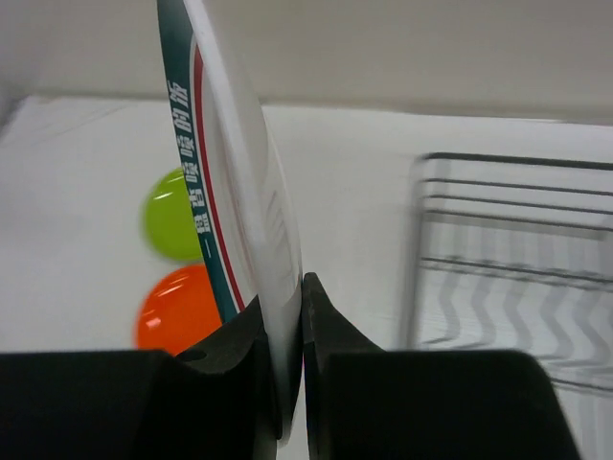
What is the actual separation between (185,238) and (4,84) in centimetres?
50.7

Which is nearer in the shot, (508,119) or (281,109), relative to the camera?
(508,119)

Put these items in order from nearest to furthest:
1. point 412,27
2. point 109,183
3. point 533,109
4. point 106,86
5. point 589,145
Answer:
1. point 412,27
2. point 589,145
3. point 533,109
4. point 109,183
5. point 106,86

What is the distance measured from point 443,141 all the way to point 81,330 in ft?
1.78

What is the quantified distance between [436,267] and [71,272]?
0.49 m

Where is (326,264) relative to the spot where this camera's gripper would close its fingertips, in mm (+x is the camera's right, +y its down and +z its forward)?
(27, 21, 321)

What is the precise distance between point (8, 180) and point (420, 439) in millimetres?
787

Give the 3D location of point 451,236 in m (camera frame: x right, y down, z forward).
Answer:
(0.173, 0.004, 0.457)

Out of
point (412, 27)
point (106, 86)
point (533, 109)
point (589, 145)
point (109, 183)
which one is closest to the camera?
point (412, 27)

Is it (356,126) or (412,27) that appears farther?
(356,126)

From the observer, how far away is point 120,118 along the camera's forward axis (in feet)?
2.08

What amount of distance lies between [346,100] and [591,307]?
0.40 m

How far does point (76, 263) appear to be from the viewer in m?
0.53

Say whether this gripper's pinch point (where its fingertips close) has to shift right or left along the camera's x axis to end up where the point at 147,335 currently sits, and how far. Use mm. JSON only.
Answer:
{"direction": "left", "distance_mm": 193}

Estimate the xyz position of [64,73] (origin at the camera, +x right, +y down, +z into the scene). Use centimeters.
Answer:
(-40.5, -26.4, 62.1)

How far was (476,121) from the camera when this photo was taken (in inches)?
20.30

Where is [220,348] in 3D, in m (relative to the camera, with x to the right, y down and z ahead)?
(-0.018, 0.024, 0.077)

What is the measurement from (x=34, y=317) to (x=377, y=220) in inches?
18.95

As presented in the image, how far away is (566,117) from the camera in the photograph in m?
0.50

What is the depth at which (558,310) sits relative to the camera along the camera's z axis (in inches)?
15.87

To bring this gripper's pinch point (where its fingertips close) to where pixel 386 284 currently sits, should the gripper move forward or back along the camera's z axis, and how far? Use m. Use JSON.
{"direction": "forward", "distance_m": 0.299}

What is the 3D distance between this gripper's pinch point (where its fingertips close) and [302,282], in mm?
20

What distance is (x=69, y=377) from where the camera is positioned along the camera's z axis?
33 mm

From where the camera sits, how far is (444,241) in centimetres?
45.6

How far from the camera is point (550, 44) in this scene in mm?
414

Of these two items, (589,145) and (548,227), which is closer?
(548,227)

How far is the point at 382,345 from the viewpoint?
1.384 ft
